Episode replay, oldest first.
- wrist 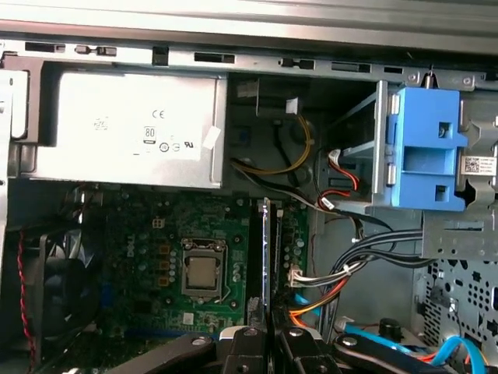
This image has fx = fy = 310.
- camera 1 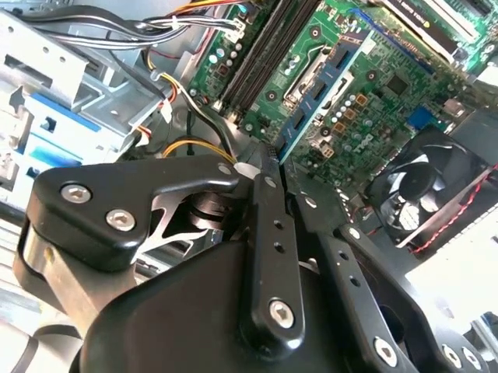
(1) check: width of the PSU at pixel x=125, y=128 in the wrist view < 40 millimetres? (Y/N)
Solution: N.
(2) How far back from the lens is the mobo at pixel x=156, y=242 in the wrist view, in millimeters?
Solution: 353
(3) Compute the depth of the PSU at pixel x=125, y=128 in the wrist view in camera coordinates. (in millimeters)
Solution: 212
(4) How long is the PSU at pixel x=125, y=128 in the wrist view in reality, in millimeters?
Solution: 115
